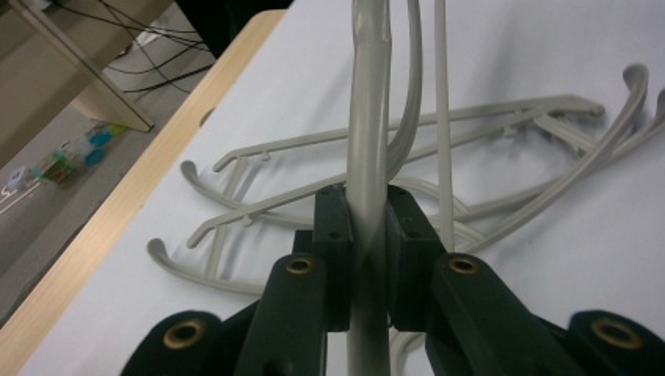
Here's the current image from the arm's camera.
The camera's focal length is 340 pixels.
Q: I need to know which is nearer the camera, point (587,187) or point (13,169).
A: Point (587,187)
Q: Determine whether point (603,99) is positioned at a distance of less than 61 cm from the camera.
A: Yep
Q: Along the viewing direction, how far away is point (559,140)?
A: 27.7 cm
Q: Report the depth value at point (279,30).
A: 49.5 cm
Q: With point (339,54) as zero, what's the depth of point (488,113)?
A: -13.5 cm
